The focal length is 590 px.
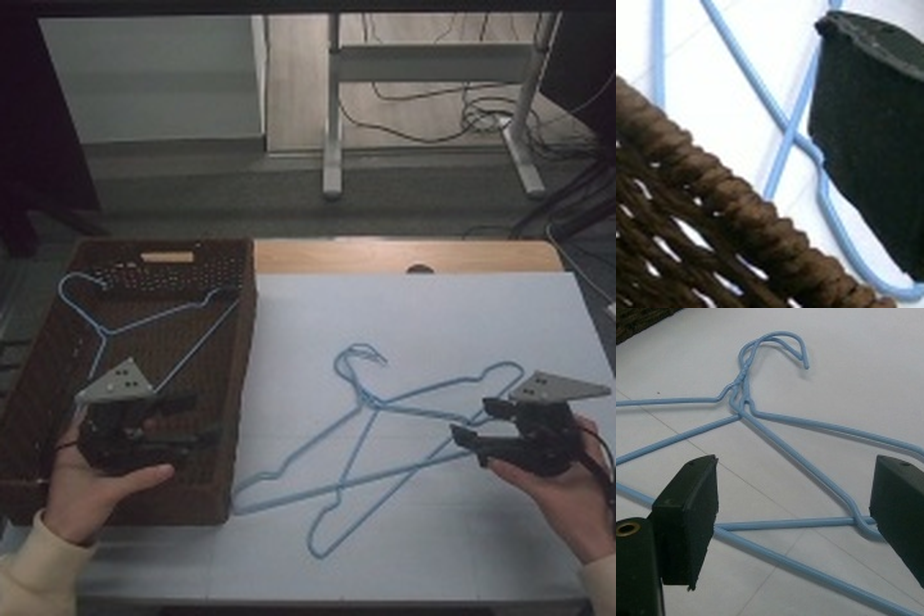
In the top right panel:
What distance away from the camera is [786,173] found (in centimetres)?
28.8

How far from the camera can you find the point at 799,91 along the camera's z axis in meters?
0.319

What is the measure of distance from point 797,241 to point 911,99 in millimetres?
40

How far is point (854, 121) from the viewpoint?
0.362ft

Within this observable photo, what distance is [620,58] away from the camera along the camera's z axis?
281 mm

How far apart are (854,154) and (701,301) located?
5.9cm

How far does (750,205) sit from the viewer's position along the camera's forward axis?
0.400 ft

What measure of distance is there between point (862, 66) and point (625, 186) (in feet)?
0.208

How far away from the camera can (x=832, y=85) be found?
116 mm

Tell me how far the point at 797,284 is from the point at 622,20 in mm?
210

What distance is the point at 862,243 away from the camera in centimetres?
28.4

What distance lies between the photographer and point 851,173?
11.2 cm

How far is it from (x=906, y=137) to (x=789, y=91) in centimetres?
22.2

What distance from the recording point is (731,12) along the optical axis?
0.331 meters

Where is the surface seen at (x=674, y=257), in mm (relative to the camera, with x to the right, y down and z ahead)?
(-23, 25, 144)

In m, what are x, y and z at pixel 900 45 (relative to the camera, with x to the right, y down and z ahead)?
(0.021, -0.018, 0.106)

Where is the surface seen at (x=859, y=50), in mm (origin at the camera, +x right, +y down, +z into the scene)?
(15, -18, 107)
